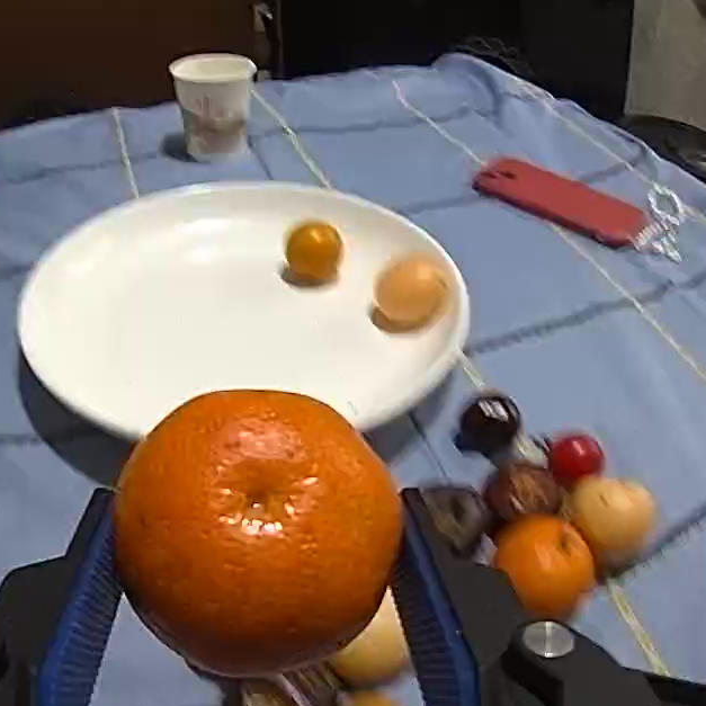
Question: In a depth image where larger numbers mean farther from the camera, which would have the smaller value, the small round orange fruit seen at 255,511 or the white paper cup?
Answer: the small round orange fruit

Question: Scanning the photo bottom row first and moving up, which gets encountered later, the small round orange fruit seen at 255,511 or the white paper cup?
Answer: the white paper cup

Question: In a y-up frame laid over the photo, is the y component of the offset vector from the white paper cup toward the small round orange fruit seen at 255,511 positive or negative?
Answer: negative

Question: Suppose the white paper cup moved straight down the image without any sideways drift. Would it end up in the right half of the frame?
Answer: no

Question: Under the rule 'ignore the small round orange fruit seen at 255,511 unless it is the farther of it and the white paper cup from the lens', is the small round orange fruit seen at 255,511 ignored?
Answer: yes

